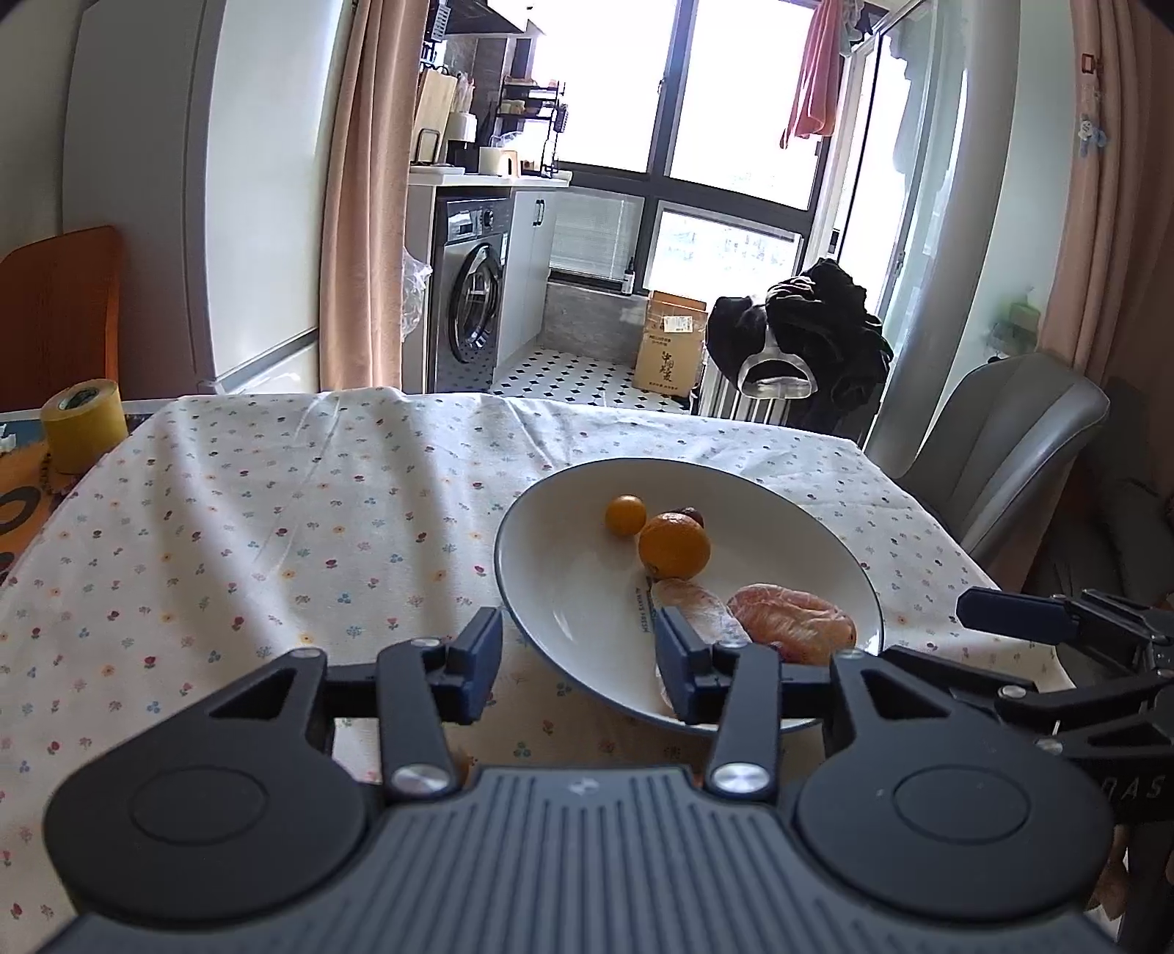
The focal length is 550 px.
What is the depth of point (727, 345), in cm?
117.6
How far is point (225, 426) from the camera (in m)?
0.382
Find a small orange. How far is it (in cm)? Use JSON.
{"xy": [674, 544], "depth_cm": 28.8}
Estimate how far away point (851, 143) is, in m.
1.716
